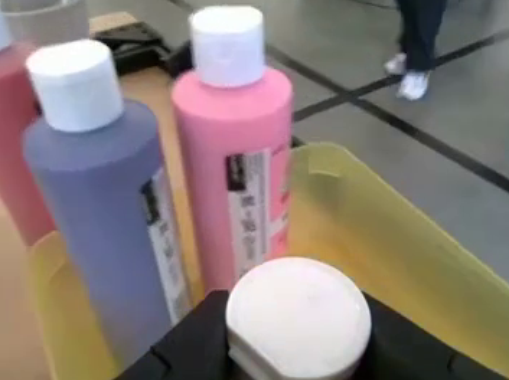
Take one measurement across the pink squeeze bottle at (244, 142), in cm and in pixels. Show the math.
Physical span ≈ 4.5 cm
Edge pixels: (184, 153), (290, 135)
Span in pixels = √((290 - 184)² + (153 - 135)²) = 108 px
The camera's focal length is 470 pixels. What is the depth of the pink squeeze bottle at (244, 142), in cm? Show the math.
Depth = focal length · physical span / span in pixels = 470 · 4.5 / 108 = 19.6 cm
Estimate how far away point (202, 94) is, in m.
0.180
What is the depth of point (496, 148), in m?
1.783
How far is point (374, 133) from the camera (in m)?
1.894
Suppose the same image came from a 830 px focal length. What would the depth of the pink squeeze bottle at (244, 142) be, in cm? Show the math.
Depth = focal length · physical span / span in pixels = 830 · 4.5 / 108 = 34.6 cm
